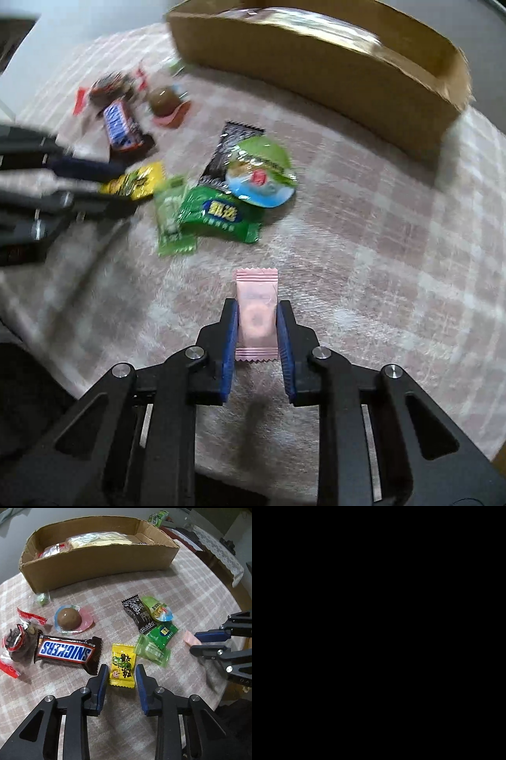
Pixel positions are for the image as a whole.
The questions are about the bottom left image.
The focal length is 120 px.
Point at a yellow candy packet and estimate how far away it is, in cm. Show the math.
Pixel: (123, 664)
Edge pixels: (121, 686), (125, 644)
Span in pixels = √((125 - 121)² + (686 - 644)²) = 42 px
Physical span ≈ 4.7 cm
Distance from the camera = focal length × physical span / span in pixels = 120 × 4.7 / 42 = 13.4 cm
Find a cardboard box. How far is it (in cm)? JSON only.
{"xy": [101, 560], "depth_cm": 13.6}
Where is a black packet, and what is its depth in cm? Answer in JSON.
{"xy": [140, 613], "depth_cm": 14.8}
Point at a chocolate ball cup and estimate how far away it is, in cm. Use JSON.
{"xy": [70, 619], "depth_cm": 12.7}
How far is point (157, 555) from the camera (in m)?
0.156
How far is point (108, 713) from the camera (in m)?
0.110
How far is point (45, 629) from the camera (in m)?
0.130
